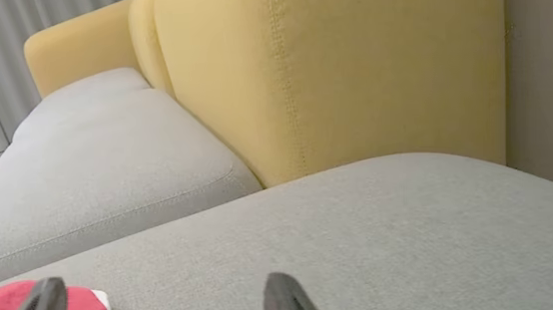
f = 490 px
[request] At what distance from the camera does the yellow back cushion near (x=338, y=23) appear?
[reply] Roughly 63.9 cm
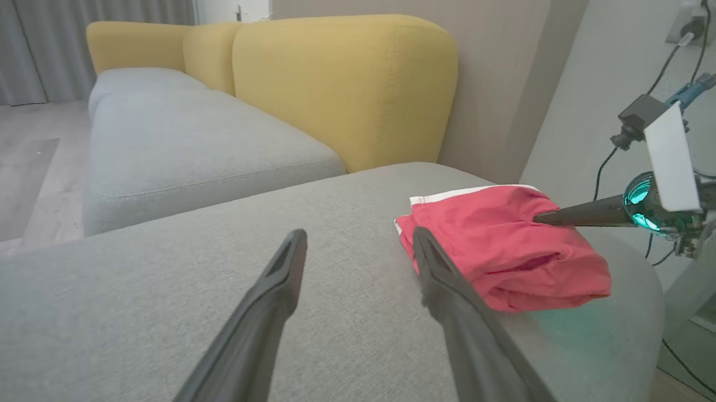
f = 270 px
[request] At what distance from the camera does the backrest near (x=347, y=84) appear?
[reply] Roughly 73.8 cm
